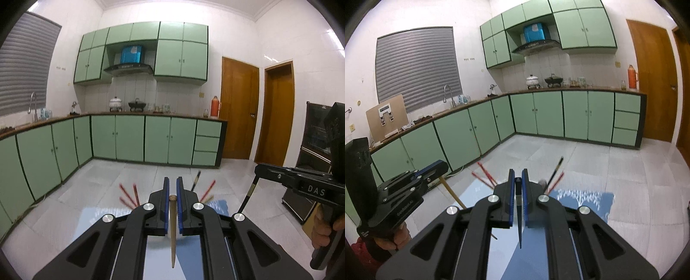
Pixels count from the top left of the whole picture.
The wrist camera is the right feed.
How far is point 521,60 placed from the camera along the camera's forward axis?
7.038ft

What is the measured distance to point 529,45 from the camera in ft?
5.376

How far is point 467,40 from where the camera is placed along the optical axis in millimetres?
1822

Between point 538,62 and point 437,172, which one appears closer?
point 437,172

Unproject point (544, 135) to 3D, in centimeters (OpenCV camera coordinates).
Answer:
(43.0, -8.8, 216.6)

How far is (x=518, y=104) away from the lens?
2171 millimetres

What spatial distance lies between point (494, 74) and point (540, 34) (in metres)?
1.300

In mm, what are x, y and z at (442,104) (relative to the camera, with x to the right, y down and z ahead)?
(-1191, -584, 1785)

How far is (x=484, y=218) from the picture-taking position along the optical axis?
0.061 m

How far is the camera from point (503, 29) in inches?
67.26

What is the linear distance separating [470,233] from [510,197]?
0.039m

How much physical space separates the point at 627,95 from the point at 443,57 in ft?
8.922

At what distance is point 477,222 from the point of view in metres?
0.057

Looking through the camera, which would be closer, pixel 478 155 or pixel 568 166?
pixel 568 166

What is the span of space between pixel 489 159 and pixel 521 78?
173.4 cm

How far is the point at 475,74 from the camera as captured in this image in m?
2.154

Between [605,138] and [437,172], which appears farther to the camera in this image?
[605,138]
